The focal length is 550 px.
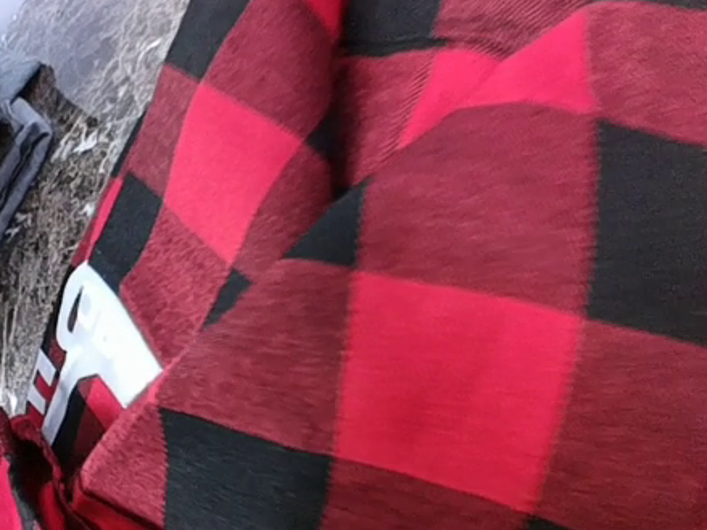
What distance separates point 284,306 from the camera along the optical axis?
9.5cm

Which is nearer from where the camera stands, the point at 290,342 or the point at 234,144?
the point at 290,342

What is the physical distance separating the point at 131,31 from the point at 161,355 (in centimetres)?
19.6

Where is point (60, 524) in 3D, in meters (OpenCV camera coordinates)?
(-0.077, 0.066, 0.119)

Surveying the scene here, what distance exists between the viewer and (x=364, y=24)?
0.152 m

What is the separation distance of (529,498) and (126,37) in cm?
27.2

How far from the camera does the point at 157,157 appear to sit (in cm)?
15.5

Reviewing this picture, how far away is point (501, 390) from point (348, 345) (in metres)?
0.028

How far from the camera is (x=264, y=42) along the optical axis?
136 millimetres

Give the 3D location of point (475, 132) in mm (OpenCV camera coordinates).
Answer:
(22, -24, 98)

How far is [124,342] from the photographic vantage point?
151 millimetres

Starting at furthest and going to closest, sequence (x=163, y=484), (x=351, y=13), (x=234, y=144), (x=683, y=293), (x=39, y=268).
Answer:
(x=39, y=268) > (x=351, y=13) > (x=234, y=144) > (x=163, y=484) > (x=683, y=293)

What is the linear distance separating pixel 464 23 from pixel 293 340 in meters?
0.087

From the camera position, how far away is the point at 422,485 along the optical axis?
9.6cm

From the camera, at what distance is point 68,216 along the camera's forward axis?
0.225 metres

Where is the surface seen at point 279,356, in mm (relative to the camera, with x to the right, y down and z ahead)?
(-13, 16, 97)

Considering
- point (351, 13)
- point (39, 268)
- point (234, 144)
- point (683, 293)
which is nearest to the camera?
point (683, 293)

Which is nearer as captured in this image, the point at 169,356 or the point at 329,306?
the point at 329,306

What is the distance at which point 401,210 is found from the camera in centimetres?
9.6

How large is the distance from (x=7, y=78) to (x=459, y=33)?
30.8 centimetres

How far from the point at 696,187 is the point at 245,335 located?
0.087m

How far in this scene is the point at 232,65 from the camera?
0.453 ft

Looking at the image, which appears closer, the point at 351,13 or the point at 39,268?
the point at 351,13
